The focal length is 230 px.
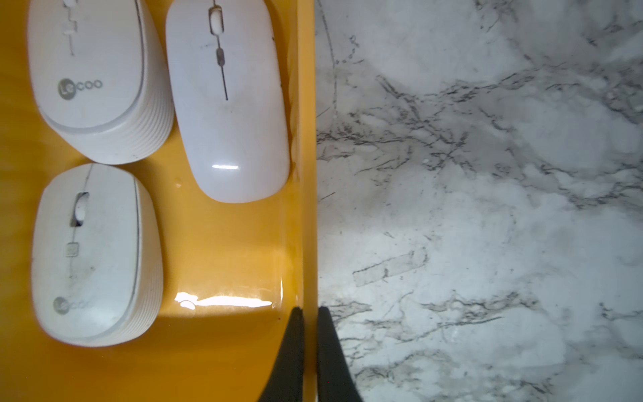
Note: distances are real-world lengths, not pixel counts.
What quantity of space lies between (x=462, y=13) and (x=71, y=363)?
0.326m

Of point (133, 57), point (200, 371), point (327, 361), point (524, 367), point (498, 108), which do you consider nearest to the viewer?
point (327, 361)

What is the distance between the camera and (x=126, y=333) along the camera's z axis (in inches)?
4.75

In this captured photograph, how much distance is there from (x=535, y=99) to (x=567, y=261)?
0.124m

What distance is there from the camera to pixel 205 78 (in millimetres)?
116

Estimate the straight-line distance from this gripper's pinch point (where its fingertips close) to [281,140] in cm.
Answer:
8.6

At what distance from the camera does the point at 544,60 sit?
0.166 meters

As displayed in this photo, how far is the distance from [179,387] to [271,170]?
134 mm

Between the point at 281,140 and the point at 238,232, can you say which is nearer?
the point at 281,140

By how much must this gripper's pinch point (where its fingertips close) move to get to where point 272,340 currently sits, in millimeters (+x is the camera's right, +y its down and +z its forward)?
(-29, 39, 55)

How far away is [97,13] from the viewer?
0.109 metres

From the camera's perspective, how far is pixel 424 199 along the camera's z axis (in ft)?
0.539

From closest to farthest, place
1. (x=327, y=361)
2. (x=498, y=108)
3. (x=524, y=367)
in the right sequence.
(x=327, y=361)
(x=498, y=108)
(x=524, y=367)

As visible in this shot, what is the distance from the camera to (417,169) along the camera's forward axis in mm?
162

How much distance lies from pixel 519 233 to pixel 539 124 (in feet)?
0.257

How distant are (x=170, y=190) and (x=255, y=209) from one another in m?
0.054

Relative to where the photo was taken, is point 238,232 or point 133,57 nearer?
point 133,57

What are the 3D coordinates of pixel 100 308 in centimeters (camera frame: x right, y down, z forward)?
(-10.6, 5.2, 11.2)

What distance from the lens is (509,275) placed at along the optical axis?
177 mm

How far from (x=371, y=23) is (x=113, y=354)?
26.1cm

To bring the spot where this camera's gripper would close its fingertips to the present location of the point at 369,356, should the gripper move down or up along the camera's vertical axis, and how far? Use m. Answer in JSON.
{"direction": "down", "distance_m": 0.063}

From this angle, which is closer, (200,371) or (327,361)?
(327,361)

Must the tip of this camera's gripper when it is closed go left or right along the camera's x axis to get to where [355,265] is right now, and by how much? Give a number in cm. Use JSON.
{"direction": "right", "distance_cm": 2.9}

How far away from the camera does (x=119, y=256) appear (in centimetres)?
11.7

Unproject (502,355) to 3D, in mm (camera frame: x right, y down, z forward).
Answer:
(153, 121, 183)

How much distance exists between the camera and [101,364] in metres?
0.138

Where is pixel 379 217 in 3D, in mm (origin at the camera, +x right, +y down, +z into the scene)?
(47, 15, 162)
